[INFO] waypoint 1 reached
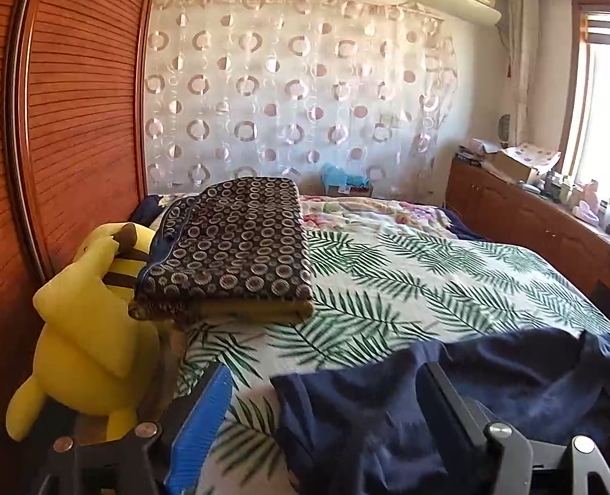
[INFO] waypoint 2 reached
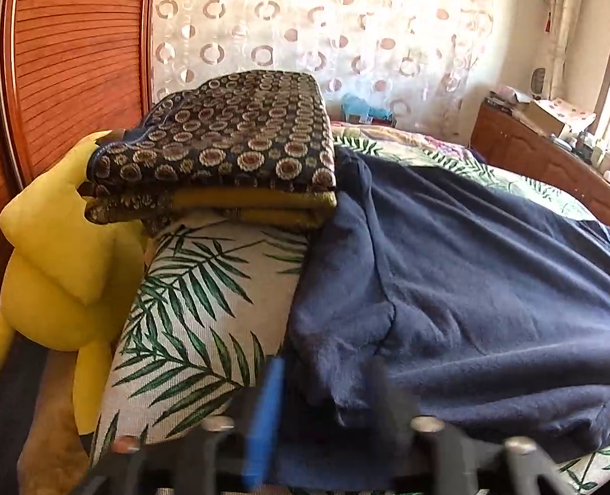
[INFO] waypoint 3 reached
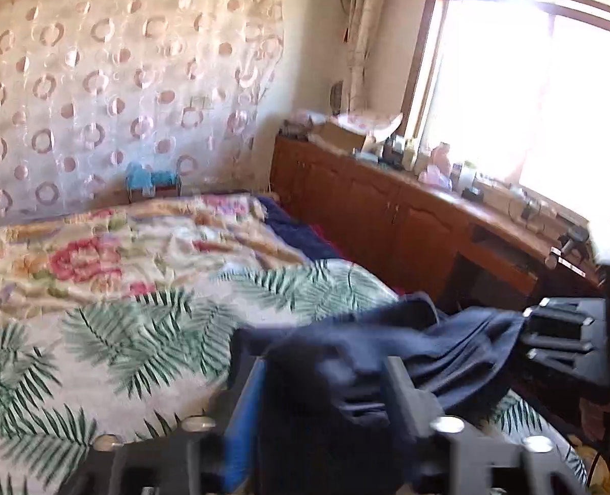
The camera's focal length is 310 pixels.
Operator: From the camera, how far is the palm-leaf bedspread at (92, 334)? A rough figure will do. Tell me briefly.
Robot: Depth: 10 inches.
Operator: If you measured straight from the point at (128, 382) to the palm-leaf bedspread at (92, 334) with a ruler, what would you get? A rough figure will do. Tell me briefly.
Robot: Estimated: 3 inches.
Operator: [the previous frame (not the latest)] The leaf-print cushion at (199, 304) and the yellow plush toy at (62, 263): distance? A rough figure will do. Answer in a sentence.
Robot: They're about 9 inches apart.
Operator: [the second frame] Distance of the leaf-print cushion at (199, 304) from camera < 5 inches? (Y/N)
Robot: N
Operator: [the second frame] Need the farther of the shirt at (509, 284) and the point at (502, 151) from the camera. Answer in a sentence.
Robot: The point at (502, 151) lies farther out.
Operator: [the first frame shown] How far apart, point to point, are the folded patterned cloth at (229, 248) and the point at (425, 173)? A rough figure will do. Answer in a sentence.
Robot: The distance is about 86 inches.
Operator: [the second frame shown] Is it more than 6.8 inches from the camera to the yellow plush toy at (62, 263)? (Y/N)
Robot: Y
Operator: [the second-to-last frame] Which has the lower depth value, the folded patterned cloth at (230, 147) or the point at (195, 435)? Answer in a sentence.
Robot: Pretty sure it's the point at (195, 435).
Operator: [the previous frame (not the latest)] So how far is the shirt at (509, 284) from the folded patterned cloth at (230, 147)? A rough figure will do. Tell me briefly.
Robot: About 8 inches, straight-line.
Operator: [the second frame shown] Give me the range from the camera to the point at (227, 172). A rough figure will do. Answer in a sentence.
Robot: I'd estimate 7 inches.
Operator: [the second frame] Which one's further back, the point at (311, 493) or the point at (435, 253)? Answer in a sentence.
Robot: I'd go with the point at (435, 253).
